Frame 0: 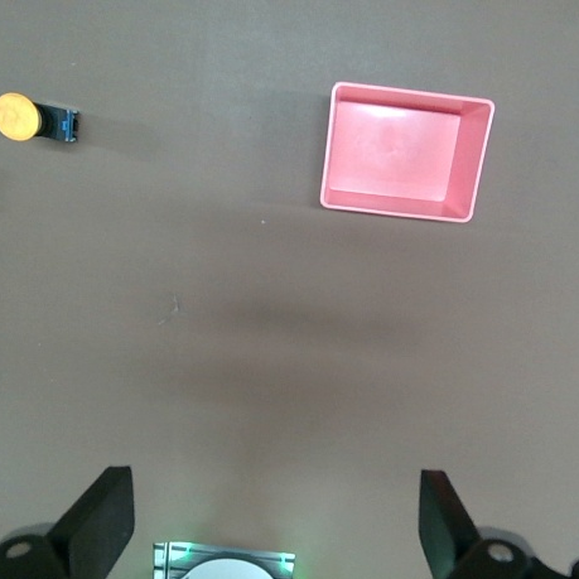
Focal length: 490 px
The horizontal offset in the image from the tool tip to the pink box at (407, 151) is 112 millimeters right.
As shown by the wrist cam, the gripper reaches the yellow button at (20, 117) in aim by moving up.
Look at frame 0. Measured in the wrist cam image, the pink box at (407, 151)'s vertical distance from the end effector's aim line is 177 millimeters up.
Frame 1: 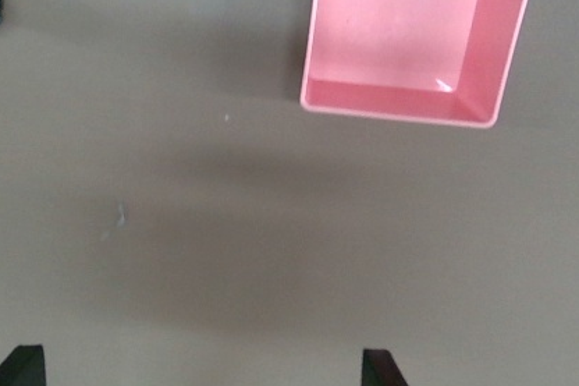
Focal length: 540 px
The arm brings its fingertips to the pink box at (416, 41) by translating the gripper 155 millimeters right, 130 millimeters up and 294 millimeters forward.
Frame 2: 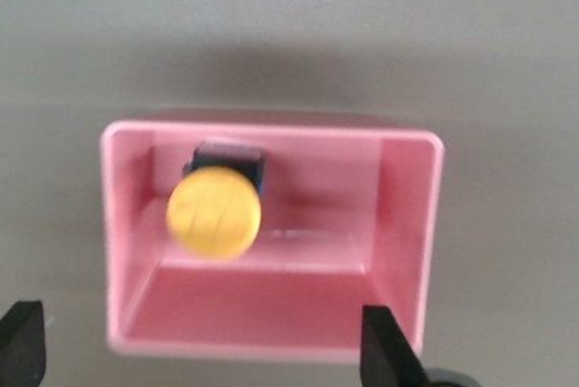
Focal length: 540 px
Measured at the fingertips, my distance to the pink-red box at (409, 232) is 127 millimeters.
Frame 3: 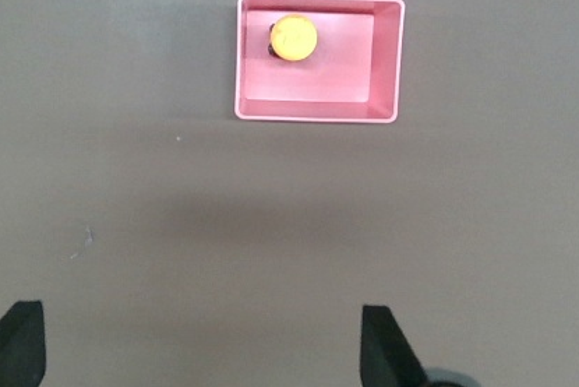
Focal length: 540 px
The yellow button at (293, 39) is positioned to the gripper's right.
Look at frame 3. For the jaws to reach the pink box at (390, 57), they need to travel 147 millimeters right, 80 millimeters up and 336 millimeters forward.
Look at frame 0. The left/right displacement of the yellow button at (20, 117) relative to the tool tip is 239 millimeters left.
